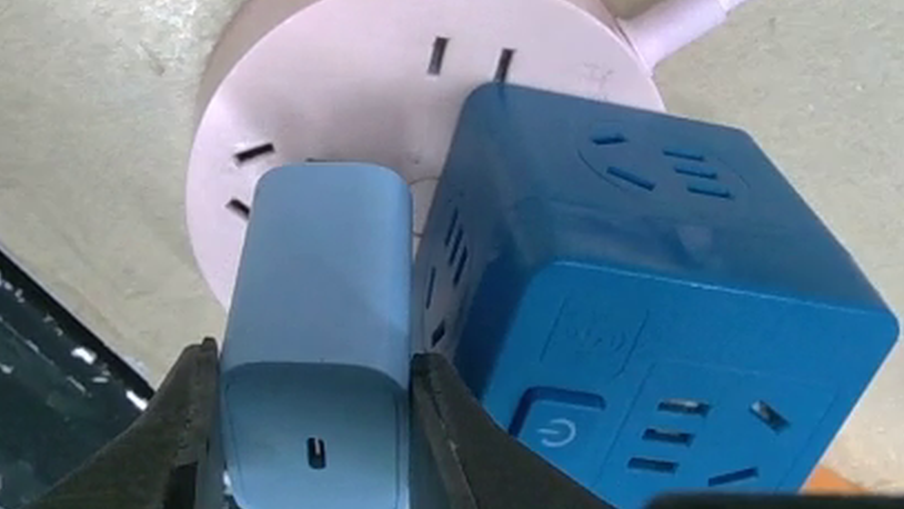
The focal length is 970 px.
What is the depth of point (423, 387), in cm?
12.2
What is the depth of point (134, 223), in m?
0.233
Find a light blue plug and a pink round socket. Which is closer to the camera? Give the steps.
Light blue plug: pixel (320, 327), depth ≈ 13.4 cm
Pink round socket: pixel (418, 12), depth ≈ 17.6 cm
Depths: 13.4 < 17.6
Answer: light blue plug
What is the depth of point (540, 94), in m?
0.180
